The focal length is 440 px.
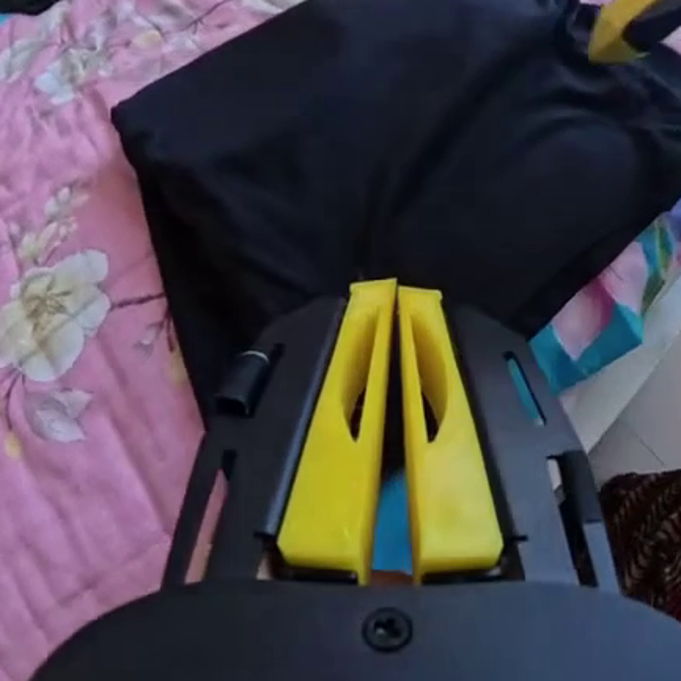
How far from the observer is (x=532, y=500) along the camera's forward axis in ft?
0.22

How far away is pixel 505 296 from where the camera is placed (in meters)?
0.24

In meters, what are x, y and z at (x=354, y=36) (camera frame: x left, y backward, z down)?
(-0.005, -0.293, -0.235)

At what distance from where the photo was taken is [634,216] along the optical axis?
9.58 inches

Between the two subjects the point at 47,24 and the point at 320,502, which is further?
the point at 47,24

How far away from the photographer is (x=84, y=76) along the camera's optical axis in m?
0.40

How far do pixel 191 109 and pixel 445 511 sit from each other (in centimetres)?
31.5

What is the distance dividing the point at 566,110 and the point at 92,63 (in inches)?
19.86

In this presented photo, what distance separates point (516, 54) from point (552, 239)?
16.2 cm

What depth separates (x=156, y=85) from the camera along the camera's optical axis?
29.8cm

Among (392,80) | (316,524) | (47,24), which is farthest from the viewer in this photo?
(47,24)

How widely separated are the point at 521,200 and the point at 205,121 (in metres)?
0.22

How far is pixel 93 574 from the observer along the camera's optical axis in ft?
0.76

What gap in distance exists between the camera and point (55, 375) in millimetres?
272

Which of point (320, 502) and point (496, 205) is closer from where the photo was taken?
point (320, 502)

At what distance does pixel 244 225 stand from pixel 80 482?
0.19m

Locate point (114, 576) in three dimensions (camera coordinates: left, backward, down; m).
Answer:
(0.138, -0.231, 0.143)

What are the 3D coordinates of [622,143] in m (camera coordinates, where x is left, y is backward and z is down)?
(-0.199, -0.252, -0.137)

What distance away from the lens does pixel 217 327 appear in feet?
0.84

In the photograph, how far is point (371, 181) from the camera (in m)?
0.26

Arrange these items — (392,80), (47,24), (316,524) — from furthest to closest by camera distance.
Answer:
(47,24), (392,80), (316,524)

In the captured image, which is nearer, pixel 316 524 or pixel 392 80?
pixel 316 524
